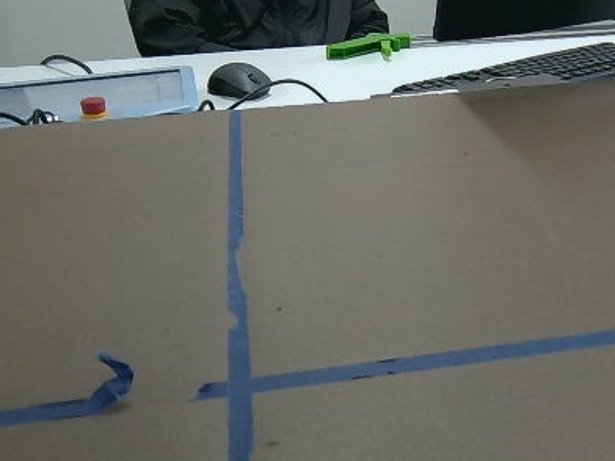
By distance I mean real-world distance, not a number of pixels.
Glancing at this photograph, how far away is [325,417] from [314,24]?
1.297 m

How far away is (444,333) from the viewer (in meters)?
0.343

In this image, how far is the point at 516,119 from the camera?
613 millimetres

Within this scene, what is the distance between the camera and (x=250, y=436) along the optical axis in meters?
0.291

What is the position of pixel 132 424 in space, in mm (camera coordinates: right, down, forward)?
(-71, 79, 303)

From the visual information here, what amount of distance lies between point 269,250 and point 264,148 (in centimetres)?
17.2

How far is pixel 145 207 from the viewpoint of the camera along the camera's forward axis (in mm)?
494

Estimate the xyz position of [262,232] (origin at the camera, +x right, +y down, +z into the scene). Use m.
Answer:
(-0.027, 0.001, 0.450)

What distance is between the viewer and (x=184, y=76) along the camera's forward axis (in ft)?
3.484

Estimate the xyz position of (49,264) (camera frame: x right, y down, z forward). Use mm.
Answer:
(-147, 19, 430)

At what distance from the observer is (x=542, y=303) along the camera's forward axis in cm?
36.0

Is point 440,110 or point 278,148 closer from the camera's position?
point 278,148

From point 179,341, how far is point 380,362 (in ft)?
0.321

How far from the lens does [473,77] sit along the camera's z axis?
1.029 meters

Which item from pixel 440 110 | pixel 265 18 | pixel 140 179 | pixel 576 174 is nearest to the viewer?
pixel 576 174

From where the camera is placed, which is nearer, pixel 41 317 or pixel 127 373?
pixel 127 373

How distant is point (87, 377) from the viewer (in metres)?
0.333

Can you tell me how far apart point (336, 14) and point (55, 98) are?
690mm

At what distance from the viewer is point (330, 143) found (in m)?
0.586

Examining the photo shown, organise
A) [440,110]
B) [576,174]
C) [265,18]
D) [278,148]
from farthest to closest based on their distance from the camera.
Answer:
[265,18] → [440,110] → [278,148] → [576,174]

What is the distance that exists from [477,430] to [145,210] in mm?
285

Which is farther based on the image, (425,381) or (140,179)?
(140,179)

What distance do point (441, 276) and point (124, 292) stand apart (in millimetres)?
170
